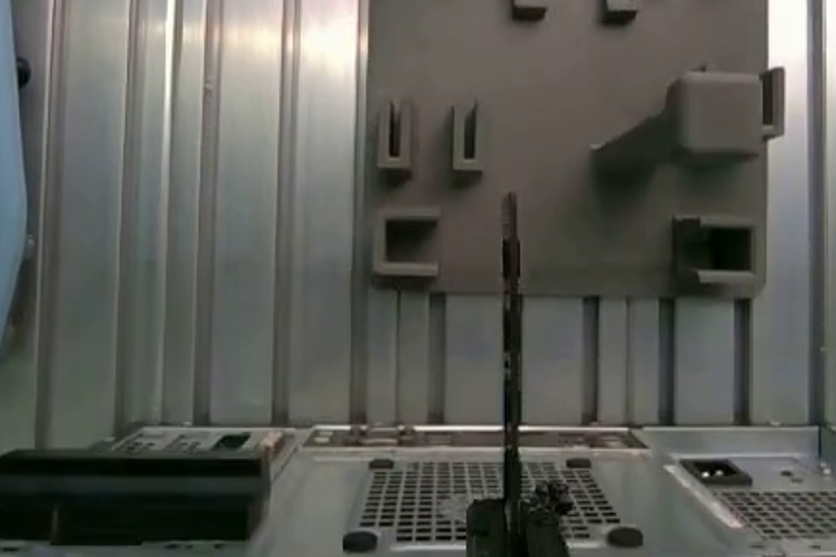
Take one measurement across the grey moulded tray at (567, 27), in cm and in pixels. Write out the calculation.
Physical size ≈ 20.1 cm
Edges: (369, 84), (781, 86)
Apparent size = sqrt((781 - 369)^2 + (86 - 84)^2) = 412 px
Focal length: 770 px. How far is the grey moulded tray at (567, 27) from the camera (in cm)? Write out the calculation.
Depth = focal length * physical size / apparent size = 770 * 20.1 / 412 = 37.6 cm
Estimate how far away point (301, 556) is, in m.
0.224
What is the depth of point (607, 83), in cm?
39.2
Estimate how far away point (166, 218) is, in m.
0.387
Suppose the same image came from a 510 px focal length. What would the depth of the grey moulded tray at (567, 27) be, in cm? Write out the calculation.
Depth = focal length * physical size / apparent size = 510 * 20.1 / 412 = 24.9 cm
